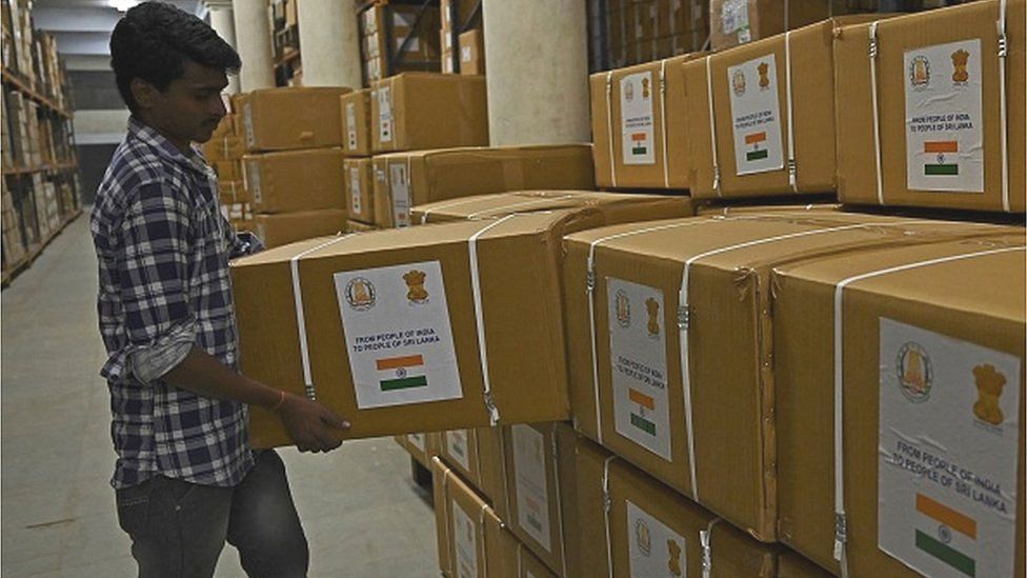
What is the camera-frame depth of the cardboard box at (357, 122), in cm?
509.4
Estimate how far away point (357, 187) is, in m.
5.01
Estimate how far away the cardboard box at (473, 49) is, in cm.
512.1
